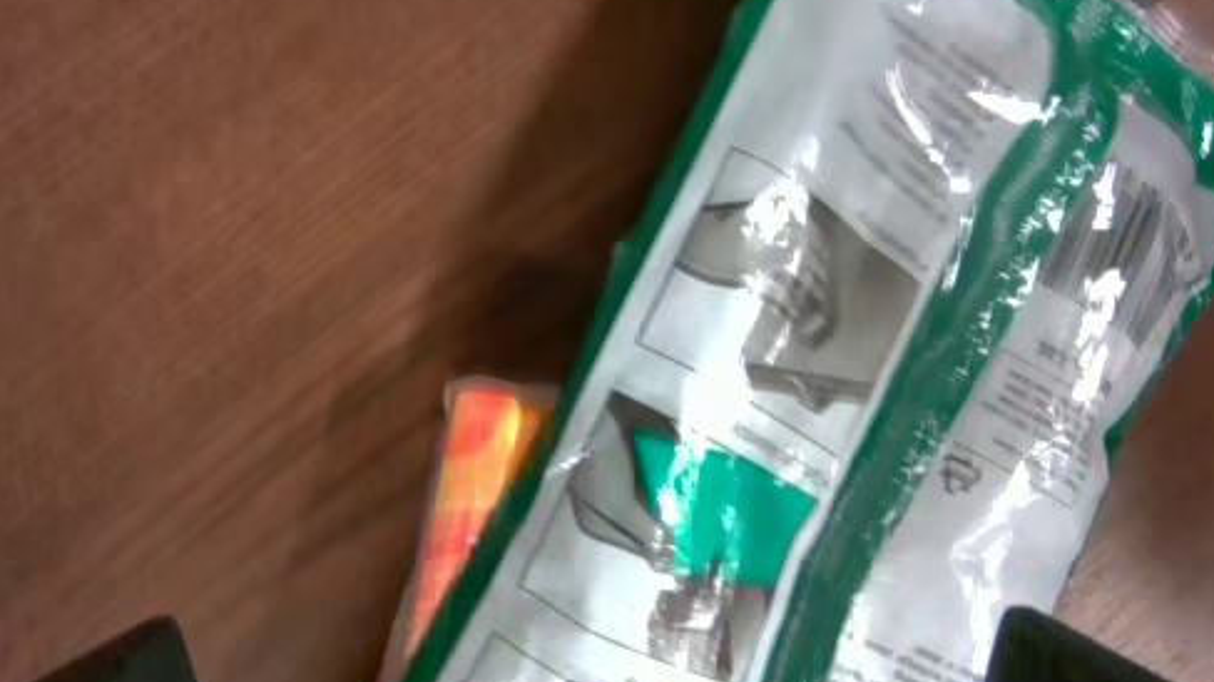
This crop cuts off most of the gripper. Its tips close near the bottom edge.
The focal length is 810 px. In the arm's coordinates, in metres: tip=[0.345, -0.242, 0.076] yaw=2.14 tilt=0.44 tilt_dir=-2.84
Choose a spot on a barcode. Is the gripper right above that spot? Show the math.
Barcode: pixel (1123, 237)
Spot straight below the gripper: (557, 554)
Gap right in the image ≈ 0.122 m
Gap up in the image ≈ 0.062 m
Image right, in the arm's axes = (cos(yaw), sin(yaw)) = (cos(2.14), sin(2.14)) = (-0.539, 0.842)
Image up, in the arm's axes = (-sin(yaw), cos(yaw)) = (-0.842, -0.539)
Move = gap right × image right + gap up × image up = 0.122 × (-0.539, 0.842) + 0.062 × (-0.842, -0.539) = (-0.118, 0.069) m
Target = tip + move = (0.345, -0.242) + (-0.118, 0.069) = (0.227, -0.173) m
Distance to move = √((-0.118)² + 0.069²) = 0.137 m
Lined up (within 0.02 m)? 0.137 ≥ 0.02, so no
